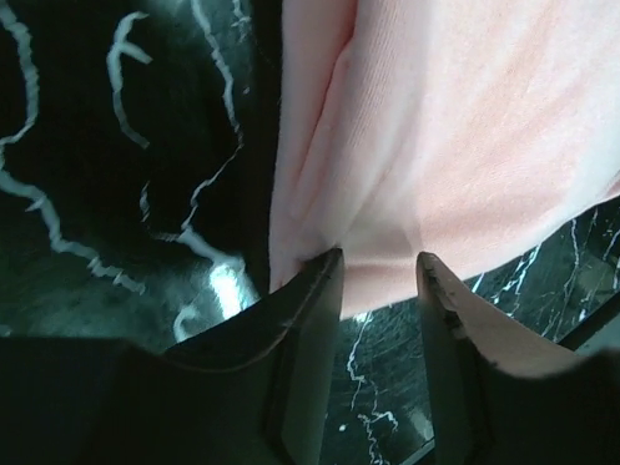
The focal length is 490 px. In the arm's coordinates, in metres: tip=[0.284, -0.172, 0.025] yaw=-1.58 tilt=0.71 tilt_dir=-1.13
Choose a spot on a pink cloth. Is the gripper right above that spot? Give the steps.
Pink cloth: pixel (488, 50)
Going straight down, the gripper lands at: (356, 248)
Error right in the image ≈ 0.051 m
Error up in the image ≈ 0.054 m
Image right, in the arm's axes = (cos(yaw), sin(yaw)) = (cos(-1.58), sin(-1.58)) = (-0.009, -1.000)
Image up, in the arm's axes = (-sin(yaw), cos(yaw)) = (1.000, -0.009)
Move = error right × image right + error up × image up = 0.051 × (-0.009, -1.000) + 0.054 × (1.000, -0.009) = (0.054, -0.051) m
Goal = tip + move = (0.284, -0.172) + (0.054, -0.051) = (0.338, -0.223) m
Distance to move = √(0.054² + (-0.051)²) = 0.074 m
Lined up (within 0.02 m)? 0.074 ≥ 0.02, so no
